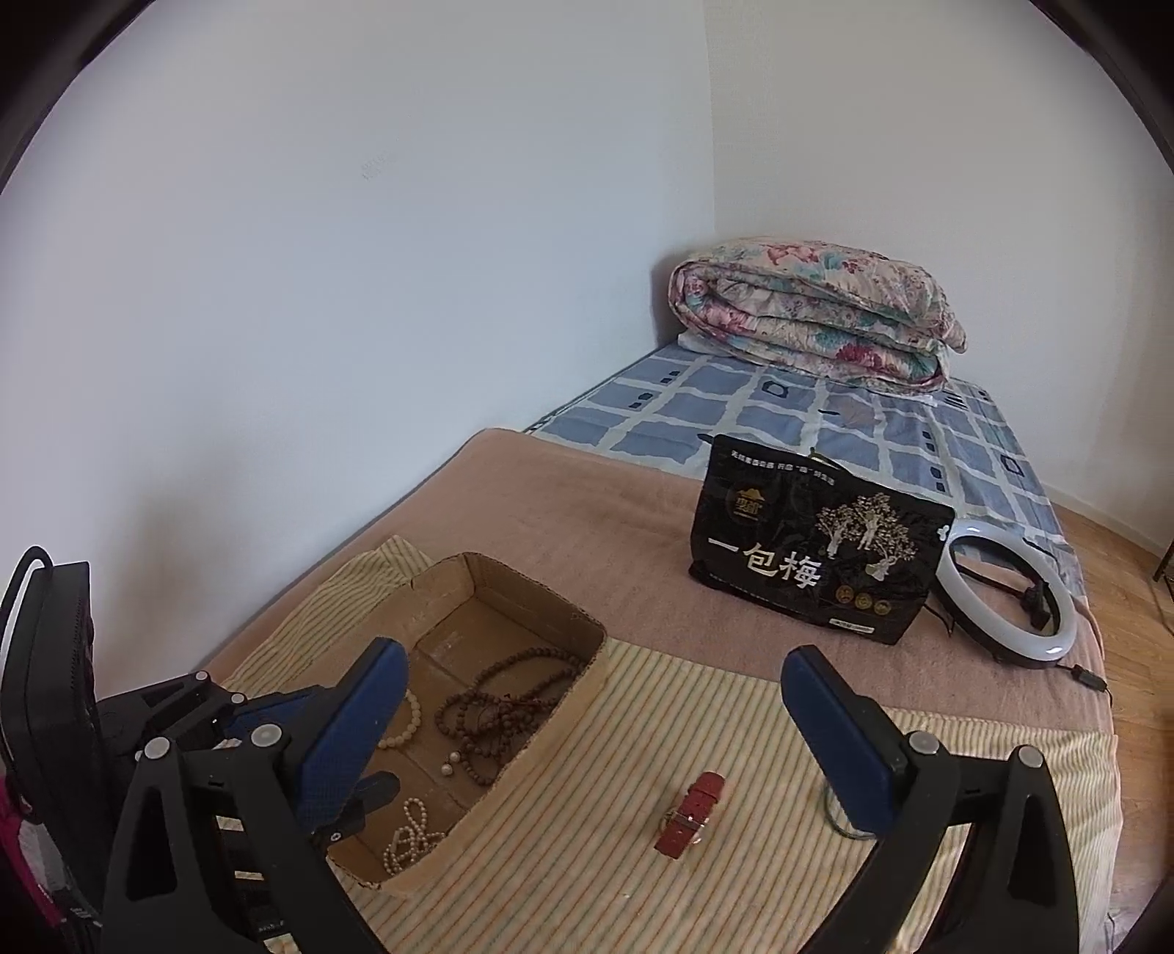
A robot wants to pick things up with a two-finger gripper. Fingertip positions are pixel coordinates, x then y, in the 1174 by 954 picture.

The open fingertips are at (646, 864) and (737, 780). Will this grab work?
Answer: Yes

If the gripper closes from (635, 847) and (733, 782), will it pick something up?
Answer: Yes

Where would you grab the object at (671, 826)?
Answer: [[662, 802], [717, 831]]

